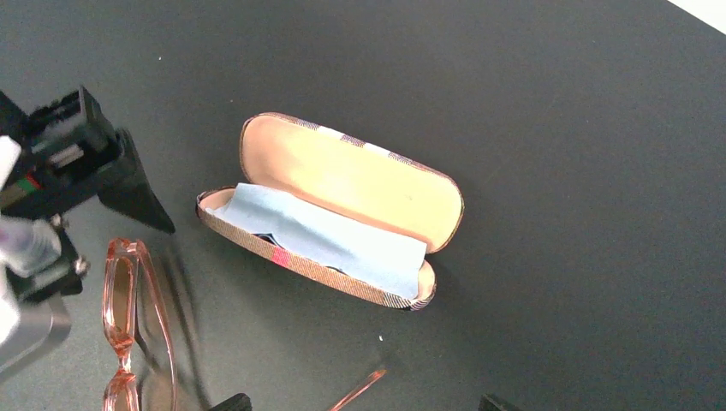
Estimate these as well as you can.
Operator: Please estimate how far the light-blue cloth seen at <325, 235> lies from the point at <480, 336>. Use millimetres. Reply in plain English.
Robot: 124 millimeters or so.
Operator: Does the light-blue cloth seen at <325, 235> sit beyond the 400 millimeters mark from the camera? Reply YES or NO.
Robot: NO.
Operator: Which is the closer of the two, the point at <258, 139> or the point at <679, 123>? Reply in plain English.
Robot: Looks like the point at <258, 139>.
Operator: Range to the point at <432, 315> in millimetres? Reply in plain English.
Robot: Approximately 251 millimeters.
